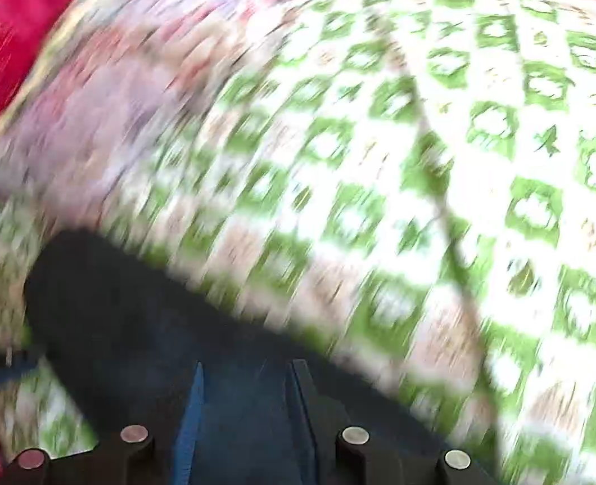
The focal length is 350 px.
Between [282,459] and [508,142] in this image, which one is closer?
[282,459]

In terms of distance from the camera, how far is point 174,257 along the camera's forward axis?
0.253 meters

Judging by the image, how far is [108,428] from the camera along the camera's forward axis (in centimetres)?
18.1

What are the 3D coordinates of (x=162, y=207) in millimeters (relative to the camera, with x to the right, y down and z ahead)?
(-117, -32, 287)

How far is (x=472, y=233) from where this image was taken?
0.547 feet

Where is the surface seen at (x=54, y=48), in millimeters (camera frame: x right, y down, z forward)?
(-327, -297, 347)

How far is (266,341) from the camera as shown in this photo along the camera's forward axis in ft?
0.617

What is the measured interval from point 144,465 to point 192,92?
0.353 metres

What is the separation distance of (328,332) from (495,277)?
9.3 centimetres

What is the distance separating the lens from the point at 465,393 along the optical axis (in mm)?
137

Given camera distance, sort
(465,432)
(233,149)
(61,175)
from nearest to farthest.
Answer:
(465,432) < (233,149) < (61,175)

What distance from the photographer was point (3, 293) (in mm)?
325

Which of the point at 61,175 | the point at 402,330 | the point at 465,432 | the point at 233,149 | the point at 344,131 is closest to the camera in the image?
the point at 465,432

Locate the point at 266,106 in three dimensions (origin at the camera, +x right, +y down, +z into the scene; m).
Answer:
(-0.023, -0.116, 0.277)

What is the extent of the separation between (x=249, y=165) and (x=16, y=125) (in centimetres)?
34.6

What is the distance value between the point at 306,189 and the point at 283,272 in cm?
5.8

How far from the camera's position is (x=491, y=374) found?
0.135 metres

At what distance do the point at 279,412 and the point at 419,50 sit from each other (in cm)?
26.4

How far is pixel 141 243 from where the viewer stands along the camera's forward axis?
28.0 cm

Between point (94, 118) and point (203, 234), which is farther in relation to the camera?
point (94, 118)

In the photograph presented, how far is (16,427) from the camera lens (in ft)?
0.738

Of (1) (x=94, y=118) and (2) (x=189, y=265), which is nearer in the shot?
(2) (x=189, y=265)

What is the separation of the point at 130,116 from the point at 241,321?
272mm
